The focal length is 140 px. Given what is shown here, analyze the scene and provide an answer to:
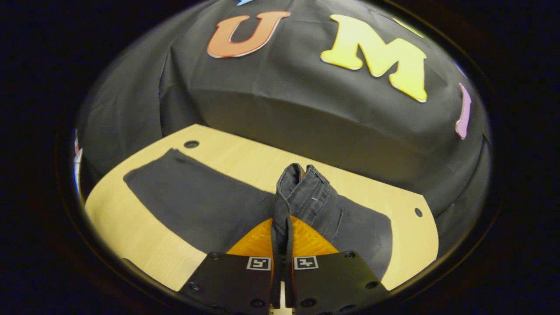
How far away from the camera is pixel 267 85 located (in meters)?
0.354

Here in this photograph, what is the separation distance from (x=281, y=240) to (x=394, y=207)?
1.400 ft

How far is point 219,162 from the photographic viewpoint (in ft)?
1.144

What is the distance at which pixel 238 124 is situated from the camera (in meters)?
0.455

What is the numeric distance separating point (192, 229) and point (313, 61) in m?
0.508

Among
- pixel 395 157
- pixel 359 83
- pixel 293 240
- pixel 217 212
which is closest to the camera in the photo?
pixel 293 240

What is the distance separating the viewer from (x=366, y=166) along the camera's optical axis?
42.5 centimetres

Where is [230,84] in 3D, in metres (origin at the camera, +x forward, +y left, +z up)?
(0.374, 0.166, 0.284)

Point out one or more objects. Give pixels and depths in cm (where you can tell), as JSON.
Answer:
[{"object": "waist", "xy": [302, 188]}, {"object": "jeans", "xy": [205, 205], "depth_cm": 21.0}, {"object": "table", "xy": [131, 227]}]

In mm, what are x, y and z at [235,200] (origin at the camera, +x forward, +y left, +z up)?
(238, 83, -82)

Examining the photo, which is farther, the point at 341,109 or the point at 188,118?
the point at 188,118

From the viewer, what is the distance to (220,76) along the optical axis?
363mm

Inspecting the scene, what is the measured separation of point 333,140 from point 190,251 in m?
0.463

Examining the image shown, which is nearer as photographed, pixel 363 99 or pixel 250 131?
pixel 363 99

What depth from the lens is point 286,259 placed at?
0.069 metres

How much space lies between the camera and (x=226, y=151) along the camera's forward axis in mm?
397

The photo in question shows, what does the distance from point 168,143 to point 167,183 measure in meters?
0.257

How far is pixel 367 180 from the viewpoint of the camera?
421mm
